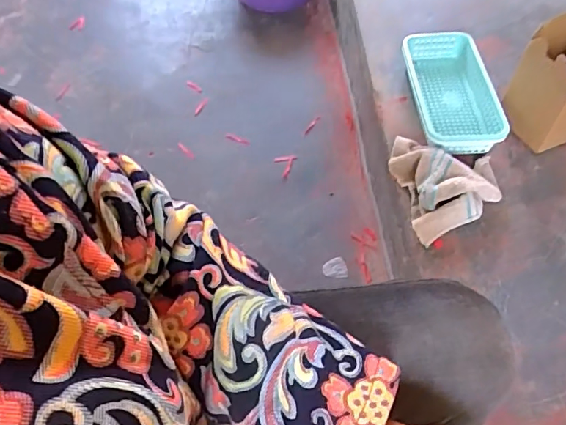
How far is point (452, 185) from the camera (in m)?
0.69
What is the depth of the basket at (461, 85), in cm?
80.2
